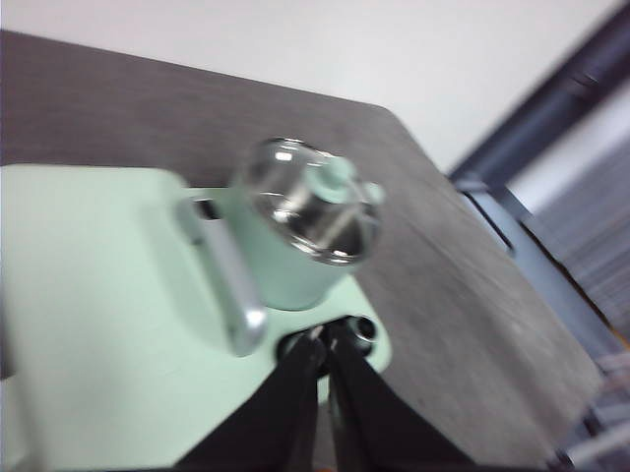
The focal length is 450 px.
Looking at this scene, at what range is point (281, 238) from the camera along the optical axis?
0.381 m

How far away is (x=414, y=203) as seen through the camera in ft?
2.915

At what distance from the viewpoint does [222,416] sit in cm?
30.9

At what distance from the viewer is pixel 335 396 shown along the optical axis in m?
0.099

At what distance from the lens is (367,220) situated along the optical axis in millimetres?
478

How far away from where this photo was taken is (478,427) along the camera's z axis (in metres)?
0.578

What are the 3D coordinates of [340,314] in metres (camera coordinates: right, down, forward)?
(0.019, 0.085, 0.486)

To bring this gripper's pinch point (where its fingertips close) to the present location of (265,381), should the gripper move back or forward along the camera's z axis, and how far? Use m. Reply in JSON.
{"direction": "back", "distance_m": 0.031}

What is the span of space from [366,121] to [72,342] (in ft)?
2.770

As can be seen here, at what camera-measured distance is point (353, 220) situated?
18.74 inches

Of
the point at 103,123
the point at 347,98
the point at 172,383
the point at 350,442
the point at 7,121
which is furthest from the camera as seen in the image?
the point at 347,98

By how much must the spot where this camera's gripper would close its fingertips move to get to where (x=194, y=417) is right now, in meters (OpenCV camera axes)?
(-0.086, 0.091, 0.175)

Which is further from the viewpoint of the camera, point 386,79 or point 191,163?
point 386,79

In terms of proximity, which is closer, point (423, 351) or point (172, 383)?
point (172, 383)

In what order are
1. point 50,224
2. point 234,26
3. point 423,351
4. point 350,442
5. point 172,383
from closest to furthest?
point 350,442 → point 172,383 → point 50,224 → point 423,351 → point 234,26

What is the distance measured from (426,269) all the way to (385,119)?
48.3 cm

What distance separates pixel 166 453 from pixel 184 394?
0.039m

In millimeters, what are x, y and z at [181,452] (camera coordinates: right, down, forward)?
(-88, 135, 281)

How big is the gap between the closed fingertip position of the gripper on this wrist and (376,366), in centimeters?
36.4

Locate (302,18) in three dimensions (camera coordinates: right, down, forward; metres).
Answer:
(-0.034, -0.381, 0.782)

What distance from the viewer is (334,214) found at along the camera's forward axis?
1.455 ft

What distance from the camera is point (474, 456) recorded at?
0.542m

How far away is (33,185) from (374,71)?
2.655ft

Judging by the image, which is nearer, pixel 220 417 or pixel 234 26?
pixel 220 417

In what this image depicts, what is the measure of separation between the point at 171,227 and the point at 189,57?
45.2 cm

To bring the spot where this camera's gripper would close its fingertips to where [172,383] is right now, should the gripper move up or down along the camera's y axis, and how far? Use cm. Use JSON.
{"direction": "down", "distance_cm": 7.0}

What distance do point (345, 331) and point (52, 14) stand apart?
545 millimetres
